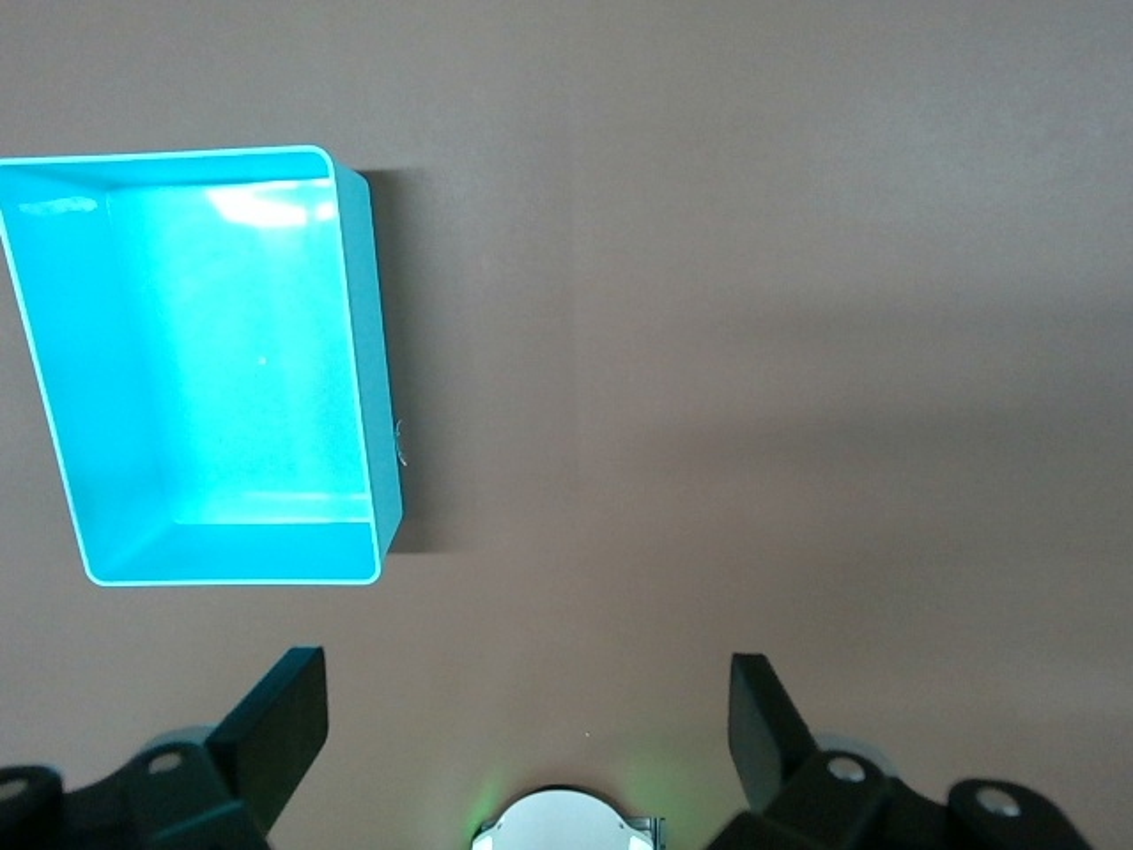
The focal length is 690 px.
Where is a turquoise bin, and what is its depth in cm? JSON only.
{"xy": [199, 284], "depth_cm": 57.8}
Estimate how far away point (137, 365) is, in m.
0.60
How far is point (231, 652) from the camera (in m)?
0.67
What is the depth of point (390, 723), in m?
0.69
